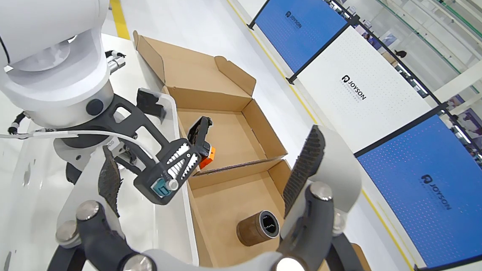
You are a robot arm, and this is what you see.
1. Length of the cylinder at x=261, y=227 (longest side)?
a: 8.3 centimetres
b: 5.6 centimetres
a: 8.3 centimetres
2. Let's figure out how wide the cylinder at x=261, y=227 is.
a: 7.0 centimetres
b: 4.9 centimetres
b: 4.9 centimetres
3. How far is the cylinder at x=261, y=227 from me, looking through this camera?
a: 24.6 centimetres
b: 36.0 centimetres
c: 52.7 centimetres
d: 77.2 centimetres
b: 36.0 centimetres
